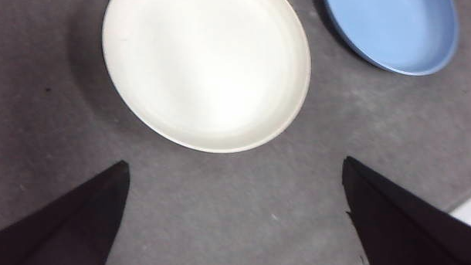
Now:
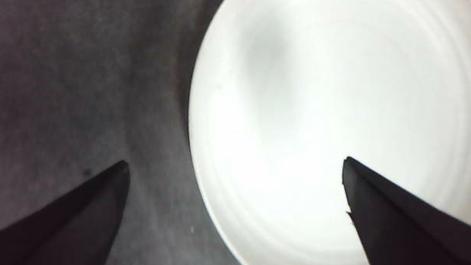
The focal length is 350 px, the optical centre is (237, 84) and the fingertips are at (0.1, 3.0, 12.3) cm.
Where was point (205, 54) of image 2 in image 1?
[110, 18]
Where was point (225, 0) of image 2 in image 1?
out of view
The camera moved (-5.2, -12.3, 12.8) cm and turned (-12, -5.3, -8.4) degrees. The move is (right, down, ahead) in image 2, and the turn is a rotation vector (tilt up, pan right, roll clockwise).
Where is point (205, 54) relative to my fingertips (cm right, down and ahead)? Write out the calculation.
Match in image 1: (110, 18)
Lens distortion: small
Corrected for the turn = (110, 18) rotated by (12, 5.3, 8.4) degrees = (155, -76)
Parallax in y = -76 − 54 = -130 px
Pixels from centre = -76 − 84 = -160 px
Depth = (focal length × move down − pixels from centre × move ahead) ÷ parallax = (350 × (-12.3) − (-160) × 12.8) ÷ (-130) = (-4305 − (-2048)) ÷ (-130) = -2257 ÷ (-130) = 17.4 cm
Right of the camera = (x − centre x) × depth ÷ focal length = (205 − 237) × 17.4 ÷ 350 = -1.6 cm
Down from the camera = (y − centre y) × depth ÷ focal length = (54 − 84) × 17.4 ÷ 350 = -1.5 cm
Offset = (right, down, depth) − fingertips = (-1.6, -1.5, 17.4) − (0.1, 3.0, 12.3) = (-1.7, -4.5, 5.1) cm
Would closing now pinch that exact spot? no
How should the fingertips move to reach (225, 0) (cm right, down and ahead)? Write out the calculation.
Match in image 1: out of view, so can't triangulate
Depth by eye ≈ 17.0 cm
Right of the camera = (x − centre x) × depth ÷ focal length = (225 − 237) × 17.0 ÷ 350 = -0.6 cm
Down from the camera = (y − centre y) × depth ÷ focal length = (0 − 84) × 17.0 ÷ 350 = -4.1 cm
Offset = (right, down, depth) − fingertips = (-0.6, -4.1, 17.0) − (0.1, 3.0, 12.3) = (-0.7, -7.1, 4.7) cm
Would closing now pinch that exact spot? no
